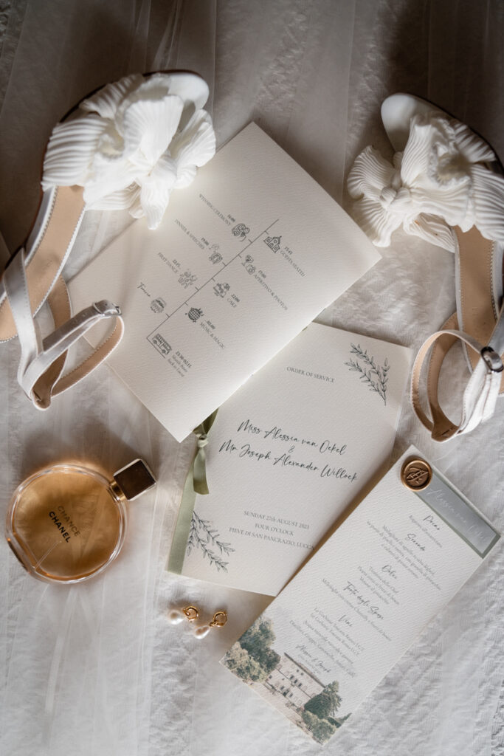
Width across the perfume bottle seen at (72, 518), please. (in metres) Tell me briefly. For the perfume bottle seen at (72, 518), the width is 0.089 meters.
How far off is the perfume bottle seen at (72, 518) from whoever took this picture? (in metres) Tell me briefly. Along the camera's viewing axis, the perfume bottle seen at (72, 518) is 0.511 meters out.
If I'm looking through this camera, how far away is the green silk ribbon? (in metres) Tell me briefly. The distance between the lens and the green silk ribbon is 0.509 meters.
